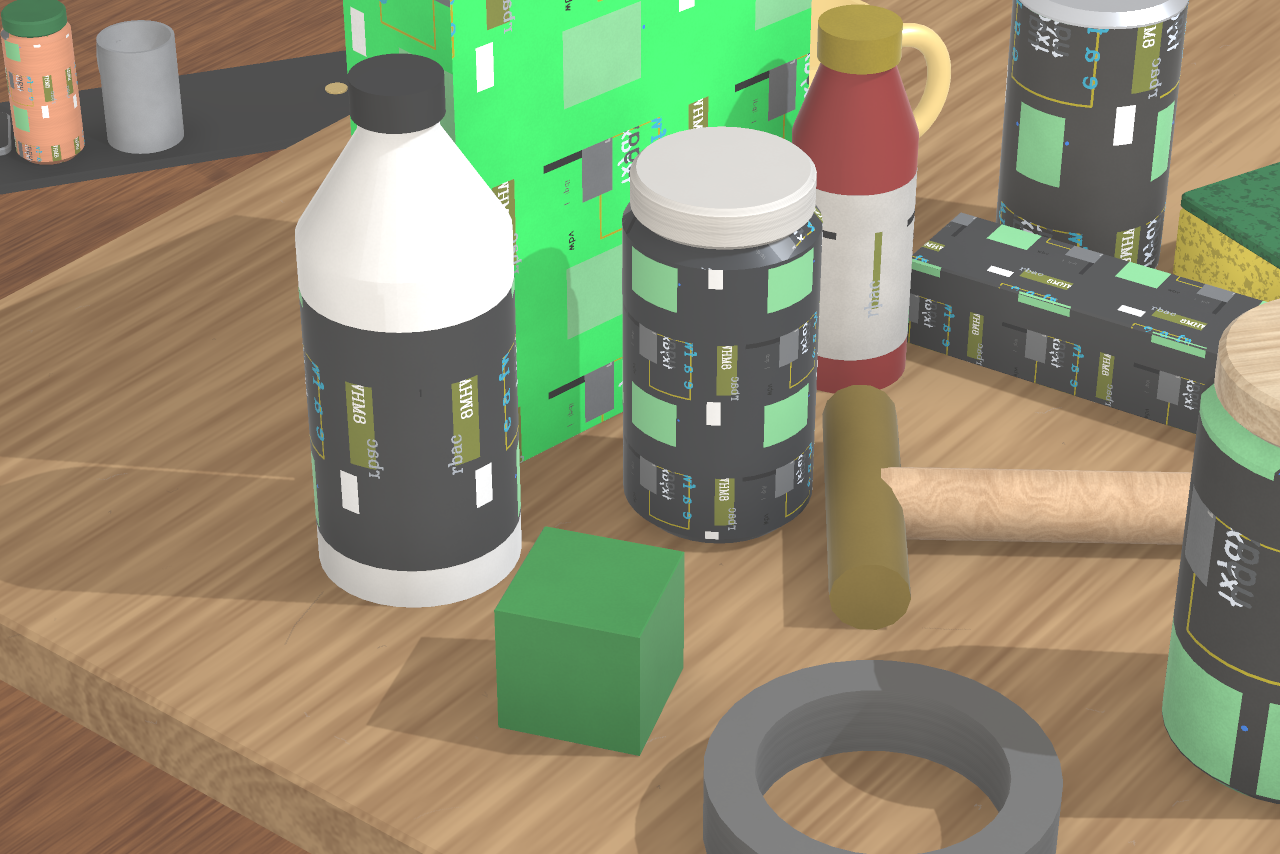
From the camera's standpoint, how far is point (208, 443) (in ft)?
3.413

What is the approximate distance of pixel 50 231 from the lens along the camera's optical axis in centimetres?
300.1

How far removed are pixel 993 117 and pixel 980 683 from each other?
0.435 meters

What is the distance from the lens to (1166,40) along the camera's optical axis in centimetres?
107.3

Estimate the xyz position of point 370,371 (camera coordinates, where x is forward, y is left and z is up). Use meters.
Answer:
(0.907, 0.086, 0.018)

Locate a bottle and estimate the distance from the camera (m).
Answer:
[861, 195], 1.022 m

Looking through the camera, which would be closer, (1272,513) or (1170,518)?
(1272,513)

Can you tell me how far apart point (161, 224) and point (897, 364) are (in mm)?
318

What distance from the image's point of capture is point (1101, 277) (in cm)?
106.7

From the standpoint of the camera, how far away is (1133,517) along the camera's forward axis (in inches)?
38.22

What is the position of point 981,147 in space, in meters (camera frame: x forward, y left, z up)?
(1.235, -0.147, 0.121)

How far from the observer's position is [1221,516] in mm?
831

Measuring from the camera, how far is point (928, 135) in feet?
4.082

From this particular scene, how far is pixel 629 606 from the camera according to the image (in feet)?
2.883

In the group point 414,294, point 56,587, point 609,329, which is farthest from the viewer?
point 609,329

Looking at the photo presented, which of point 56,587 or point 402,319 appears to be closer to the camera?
point 402,319

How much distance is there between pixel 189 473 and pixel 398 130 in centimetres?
19.9

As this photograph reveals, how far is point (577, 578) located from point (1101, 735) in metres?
0.172
